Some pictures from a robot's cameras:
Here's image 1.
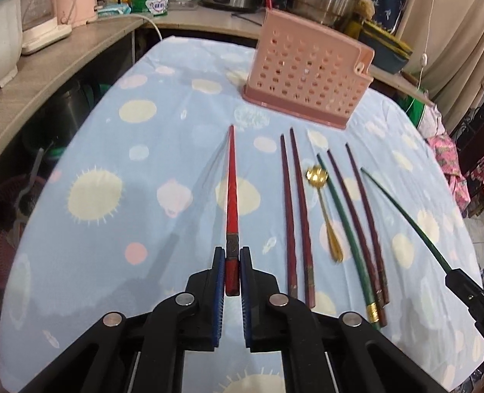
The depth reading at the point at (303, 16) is 69.2 centimeters.
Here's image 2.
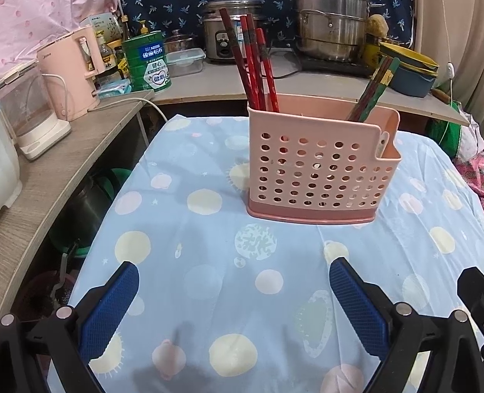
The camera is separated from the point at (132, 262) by 26.5 centimeters.
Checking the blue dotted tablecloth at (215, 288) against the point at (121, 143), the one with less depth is the blue dotted tablecloth at (215, 288).
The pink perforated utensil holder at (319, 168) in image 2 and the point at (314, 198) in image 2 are 4.5 centimeters apart.
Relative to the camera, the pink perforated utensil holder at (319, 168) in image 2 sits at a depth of 24.5 centimeters.
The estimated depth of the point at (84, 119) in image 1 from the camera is 52.2 centimeters.
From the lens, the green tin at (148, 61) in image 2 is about 55.9 centimeters away.
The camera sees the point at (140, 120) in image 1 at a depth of 27.2 centimeters.
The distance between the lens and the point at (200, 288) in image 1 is 8.9 centimeters.
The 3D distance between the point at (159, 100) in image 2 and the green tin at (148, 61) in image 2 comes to 12.7 centimeters.
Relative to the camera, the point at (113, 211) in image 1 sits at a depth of 19.7 centimeters.
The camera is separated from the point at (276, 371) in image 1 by 15.0 centimeters.
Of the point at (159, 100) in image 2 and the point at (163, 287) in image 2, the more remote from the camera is the point at (159, 100) in image 2.
